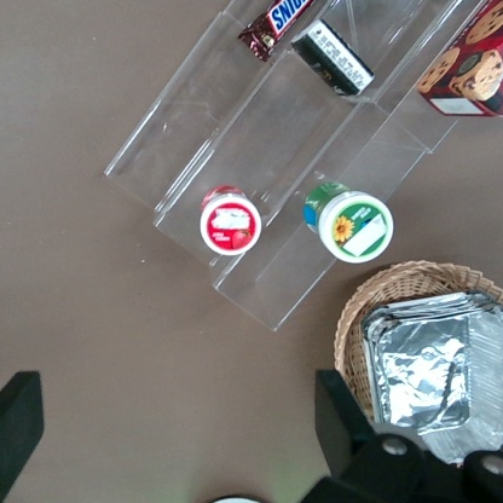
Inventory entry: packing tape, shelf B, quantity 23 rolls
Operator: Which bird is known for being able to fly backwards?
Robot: The hummingbird
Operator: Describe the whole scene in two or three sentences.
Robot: A clear divided tray lies at an angle on a plain brownish surface, with small packaged items in and around it. A woven basket with a shiny foil package sits at the lower right. Dark gripper parts show along the bottom and left edges.
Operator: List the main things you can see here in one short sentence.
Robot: I can see a clear plastic tray, two round tubs with white-rimmed lids, a chocolate bar, a small black box, a cookie box, and a wicker basket holding a foil package.
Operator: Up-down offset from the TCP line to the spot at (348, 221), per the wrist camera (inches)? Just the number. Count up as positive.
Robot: 0.8
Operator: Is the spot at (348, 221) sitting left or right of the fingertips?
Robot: right
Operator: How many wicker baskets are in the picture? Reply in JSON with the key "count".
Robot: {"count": 1}
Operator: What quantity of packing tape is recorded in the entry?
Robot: The entry records 23 rolls of packing tape.
